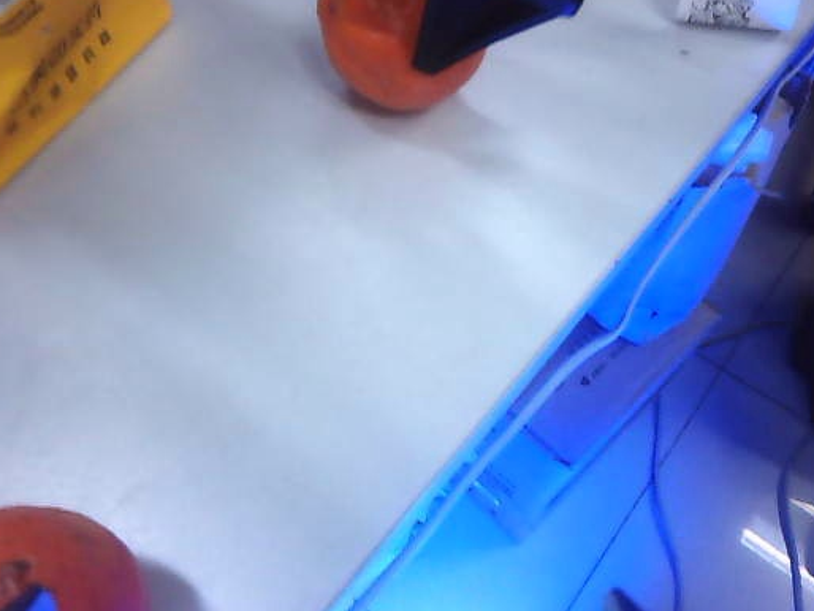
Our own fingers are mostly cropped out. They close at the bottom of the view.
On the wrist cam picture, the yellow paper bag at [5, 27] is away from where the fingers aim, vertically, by 4.1 cm up.
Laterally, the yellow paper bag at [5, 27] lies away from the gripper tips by 14.0 cm to the left.
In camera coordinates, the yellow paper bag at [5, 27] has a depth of 27.3 cm.
